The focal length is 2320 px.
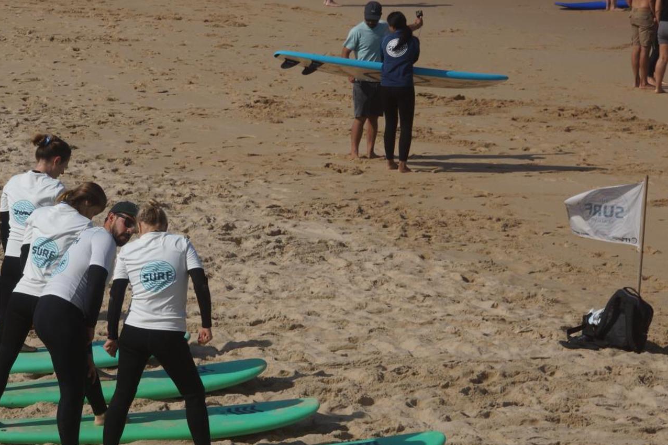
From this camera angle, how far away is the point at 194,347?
16.5 m

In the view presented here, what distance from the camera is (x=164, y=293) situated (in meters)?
11.5

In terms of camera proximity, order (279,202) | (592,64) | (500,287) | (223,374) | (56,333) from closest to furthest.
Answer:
(56,333) < (223,374) < (500,287) < (279,202) < (592,64)

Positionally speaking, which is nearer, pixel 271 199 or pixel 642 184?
pixel 642 184

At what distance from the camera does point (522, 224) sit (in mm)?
21739

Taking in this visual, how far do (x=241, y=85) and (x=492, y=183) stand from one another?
7.10 meters

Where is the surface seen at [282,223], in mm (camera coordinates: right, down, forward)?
(-477, 7, 21479)

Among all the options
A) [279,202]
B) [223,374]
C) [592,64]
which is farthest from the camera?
[592,64]

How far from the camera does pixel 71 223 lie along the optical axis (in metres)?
12.2

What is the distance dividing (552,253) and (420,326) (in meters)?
3.65

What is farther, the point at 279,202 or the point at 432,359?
the point at 279,202

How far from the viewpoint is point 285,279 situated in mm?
18887

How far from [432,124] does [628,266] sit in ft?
28.2

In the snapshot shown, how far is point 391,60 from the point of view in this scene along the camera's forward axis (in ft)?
77.9

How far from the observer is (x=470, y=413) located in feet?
47.3

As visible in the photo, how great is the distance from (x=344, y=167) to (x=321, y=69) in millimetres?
1863

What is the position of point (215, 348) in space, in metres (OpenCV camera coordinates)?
(-0.83, 0.89, 16.28)

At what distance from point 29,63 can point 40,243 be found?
19442 millimetres

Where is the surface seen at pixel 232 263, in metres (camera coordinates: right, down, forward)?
(-0.85, 0.35, 19.52)

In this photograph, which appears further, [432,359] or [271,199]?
[271,199]

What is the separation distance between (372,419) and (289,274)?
495 centimetres

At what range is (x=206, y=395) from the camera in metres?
14.7

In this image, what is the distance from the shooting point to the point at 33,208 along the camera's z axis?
1369 cm
